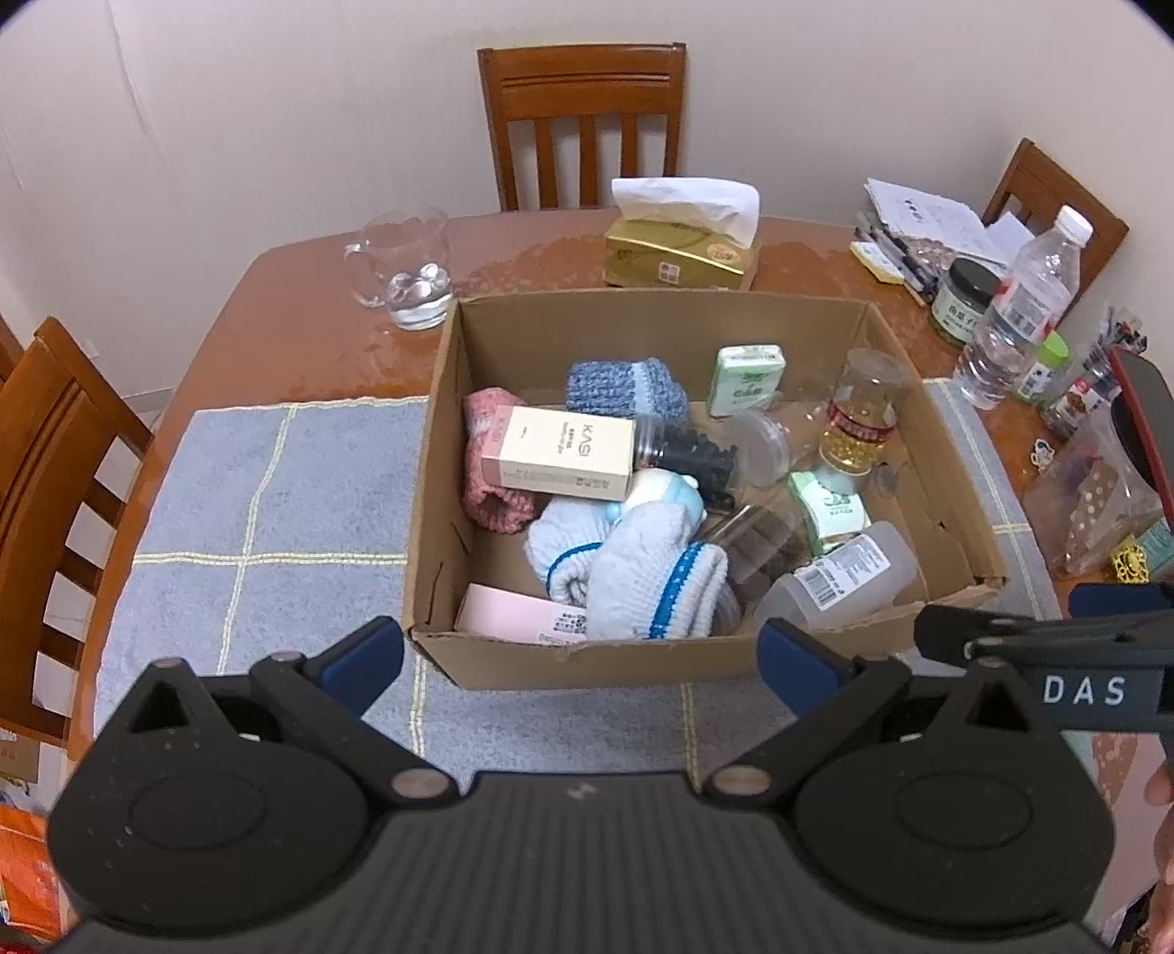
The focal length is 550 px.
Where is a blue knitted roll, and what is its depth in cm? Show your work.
Pixel: (613, 389)
Opposite edges: (567, 383), (683, 390)
Apparent span = sqrt((683 - 567)^2 + (390 - 383)^2) = 116 px
True span ≈ 7.6 cm
Depth = focal length * true span / apparent span = 550 * 7.6 / 116 = 36.0 cm
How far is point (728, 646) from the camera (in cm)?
21.2
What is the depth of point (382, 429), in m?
0.396
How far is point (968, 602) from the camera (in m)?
0.213
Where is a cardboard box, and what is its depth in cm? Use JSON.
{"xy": [646, 253], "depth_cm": 45.0}
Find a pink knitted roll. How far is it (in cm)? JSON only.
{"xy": [495, 508], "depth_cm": 33.0}
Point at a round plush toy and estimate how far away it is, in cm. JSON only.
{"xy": [650, 485], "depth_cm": 28.8}
